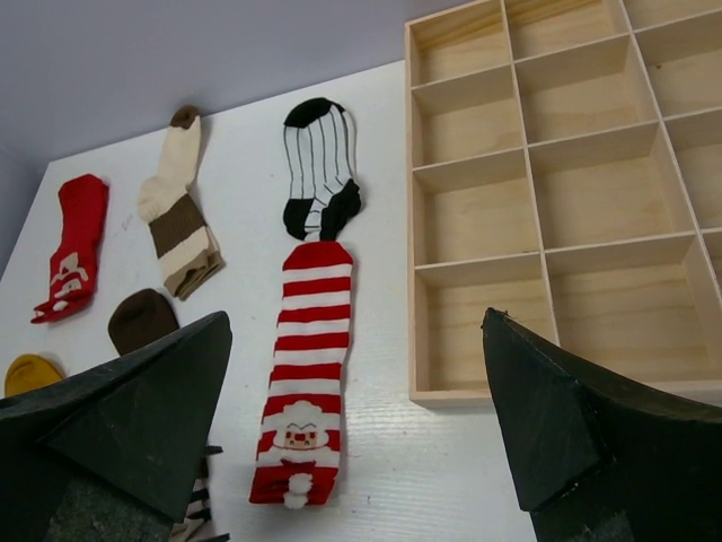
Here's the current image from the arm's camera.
Check the distance from my fingertips to the red-white sock at (299,445). Give it in inches. Answer in JSON.
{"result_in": 11.7}
